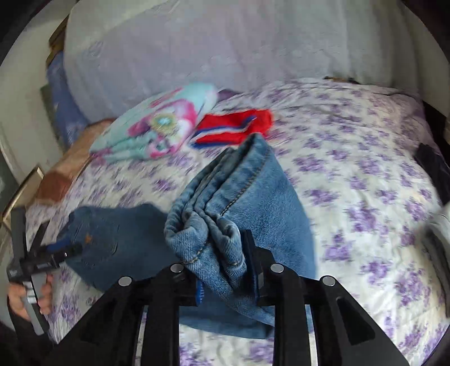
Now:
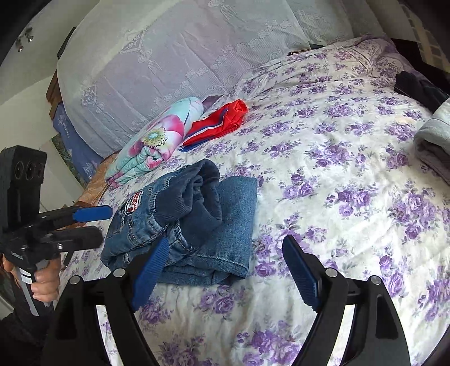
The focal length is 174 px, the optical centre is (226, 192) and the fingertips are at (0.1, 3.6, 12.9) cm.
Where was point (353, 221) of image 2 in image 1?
[375, 290]
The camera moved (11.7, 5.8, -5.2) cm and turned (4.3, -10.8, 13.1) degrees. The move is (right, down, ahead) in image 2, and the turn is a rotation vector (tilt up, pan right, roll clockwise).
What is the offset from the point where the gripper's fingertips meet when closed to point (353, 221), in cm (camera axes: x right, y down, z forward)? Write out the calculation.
In image 1: (375, 290)
Lens distortion: too large to triangulate
Depth ≈ 13.7 cm
Right of the camera ≈ 12.8 cm
Down from the camera ≈ 3.0 cm
From the fingertips = (right, down, depth) - fingertips = (12.8, 3.0, 13.7) - (0.1, 3.6, 12.9) = (12.7, -0.6, 0.8) cm
Would the fingertips close on that exact spot? no
